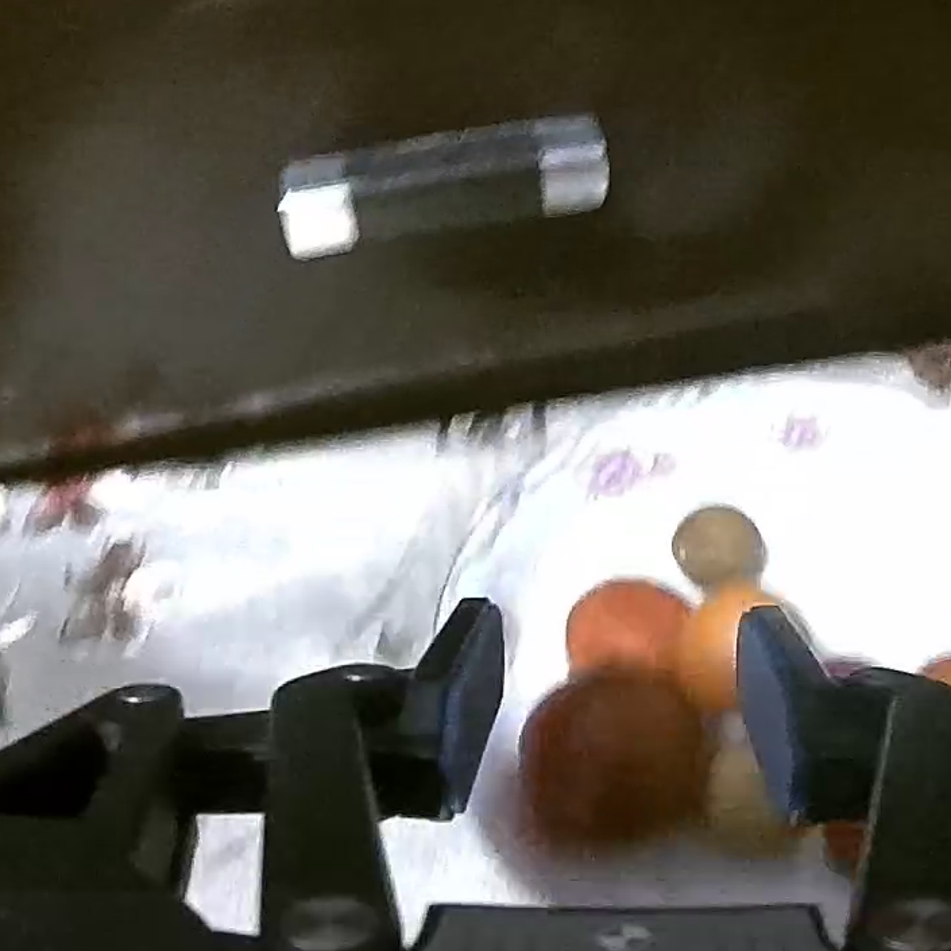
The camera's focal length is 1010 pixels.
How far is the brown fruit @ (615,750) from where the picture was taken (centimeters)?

Roughly 19.7 cm from the viewpoint.

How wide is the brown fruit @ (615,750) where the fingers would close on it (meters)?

Around 0.040 m across.

